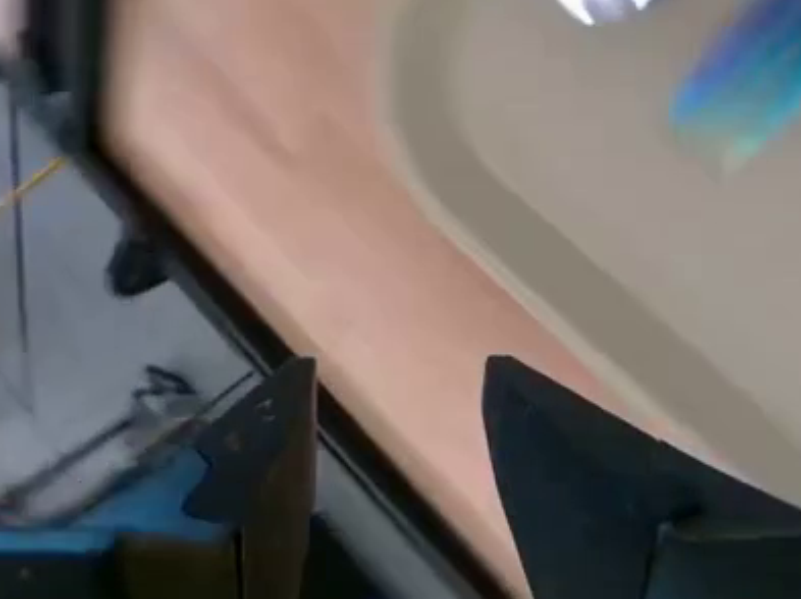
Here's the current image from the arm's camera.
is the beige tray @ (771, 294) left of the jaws No
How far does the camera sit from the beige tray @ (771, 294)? 7.8 inches
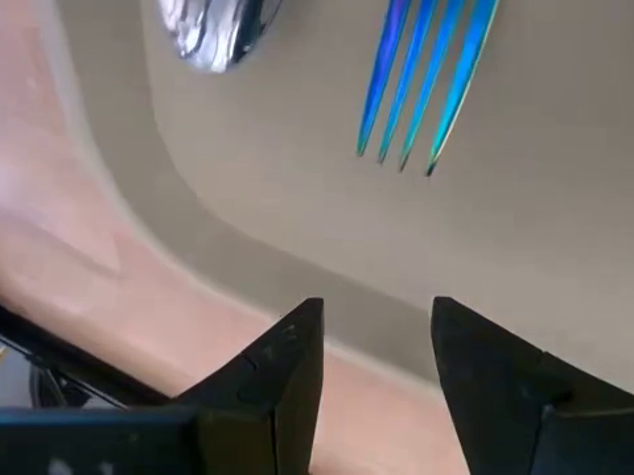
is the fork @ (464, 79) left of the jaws No
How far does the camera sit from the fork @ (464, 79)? 4.2 inches
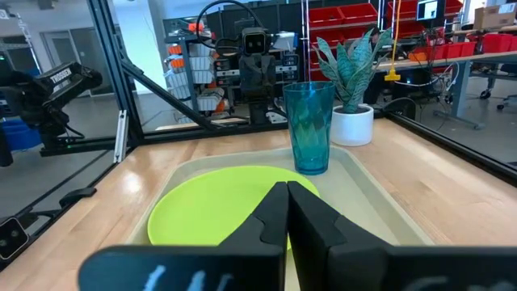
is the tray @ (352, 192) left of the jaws No
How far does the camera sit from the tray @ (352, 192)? 15.7 inches
